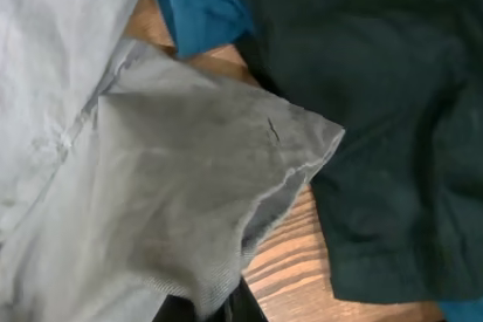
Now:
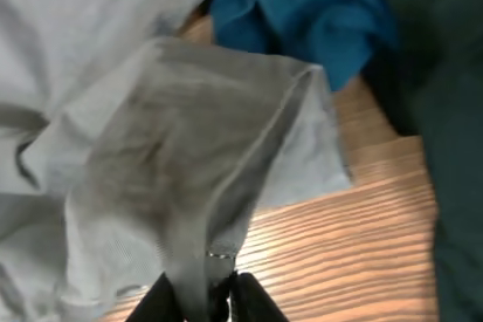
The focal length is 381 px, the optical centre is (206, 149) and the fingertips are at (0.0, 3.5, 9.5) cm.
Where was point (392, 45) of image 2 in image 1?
[251, 32]
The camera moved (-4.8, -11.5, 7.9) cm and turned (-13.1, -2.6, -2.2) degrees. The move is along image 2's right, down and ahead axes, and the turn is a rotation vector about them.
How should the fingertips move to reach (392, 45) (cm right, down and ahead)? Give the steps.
Same point in image 1: (251, 32)
Lens distortion: small
With the camera's turn undone = (251, 32) rotated by (13.1, 2.6, 2.2) degrees = (281, -71)
Disparity in y = -71 - 45 = -116 px
Pixels from centre = -71 - 149 = -220 px
Depth = (focal length * move down - pixels from centre * move ahead) / disparity = (381 * (-11.5) - (-220) * 7.9) / (-116) = (-4381.5 - (-1738)) / (-116) = -2643.5 / (-116) = 22.8 cm
Right of the camera = (x - centre x) * depth / focal length = (392 - 206) * 22.8 / 381 = 11.1 cm
Down from the camera = (y - centre y) * depth / focal length = (45 - 149) * 22.8 / 381 = -6.2 cm
From the fingertips = (right, down, depth) - fingertips = (11.1, -6.2, 22.8) - (0.0, 3.5, 9.5) = (11.1, -9.7, 13.3) cm
If I closed now, would that point be between the fingertips? no
